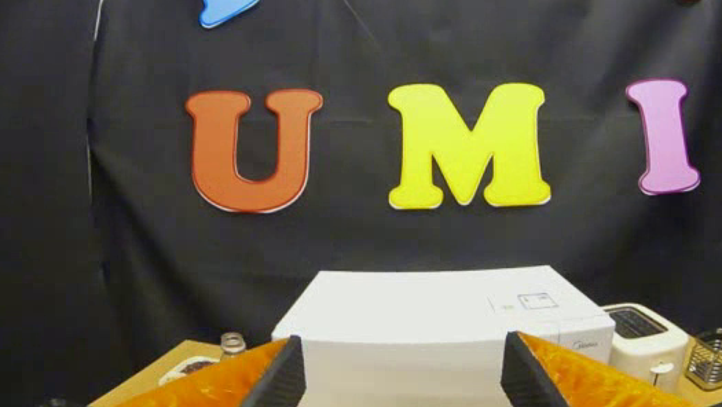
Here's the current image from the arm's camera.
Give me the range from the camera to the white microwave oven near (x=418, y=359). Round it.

45 cm

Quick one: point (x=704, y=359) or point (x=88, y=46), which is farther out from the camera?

point (x=88, y=46)

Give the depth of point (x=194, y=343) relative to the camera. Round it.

91 cm

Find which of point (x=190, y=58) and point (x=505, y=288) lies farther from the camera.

point (x=190, y=58)

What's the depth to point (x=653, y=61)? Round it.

80 cm

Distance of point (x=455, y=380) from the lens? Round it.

45 cm

